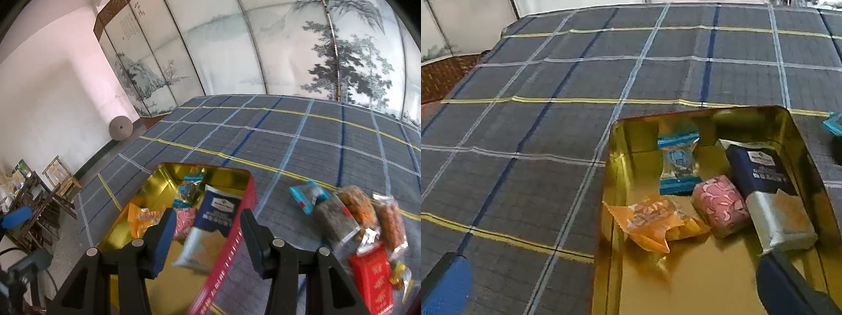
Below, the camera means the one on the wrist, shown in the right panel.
the pink wrapped sweet at 721,206 measured width: 3.8 centimetres
farther from viewpoint the blue candy at 677,162 vs the navy soda cracker pack at 772,202: the blue candy
the orange packet at 656,221 depth value: 26.0 centimetres
direct distance the navy soda cracker pack at 772,202–the pink wrapped sweet at 721,206: 4.2 centimetres
